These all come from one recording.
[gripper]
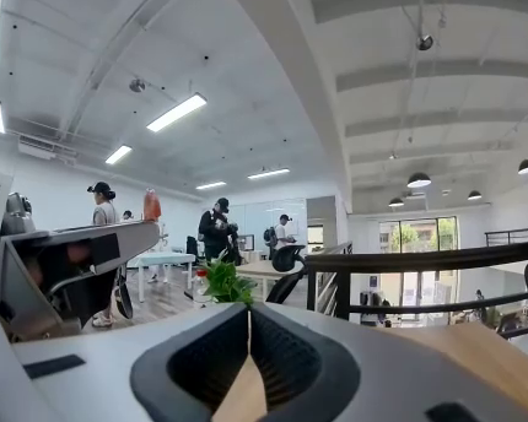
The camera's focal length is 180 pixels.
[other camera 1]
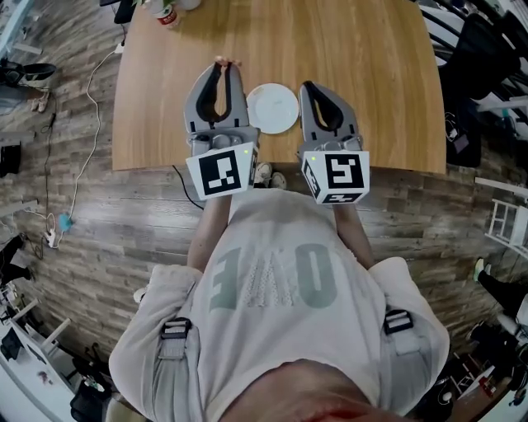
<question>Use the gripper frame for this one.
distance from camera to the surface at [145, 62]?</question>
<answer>about 6.6 ft</answer>
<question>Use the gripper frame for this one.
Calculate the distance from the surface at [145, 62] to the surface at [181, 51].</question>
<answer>about 2.0 ft</answer>
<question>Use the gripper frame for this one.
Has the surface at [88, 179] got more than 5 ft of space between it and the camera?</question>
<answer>yes</answer>
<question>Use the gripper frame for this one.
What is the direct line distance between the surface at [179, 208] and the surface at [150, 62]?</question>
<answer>about 15.0 ft</answer>
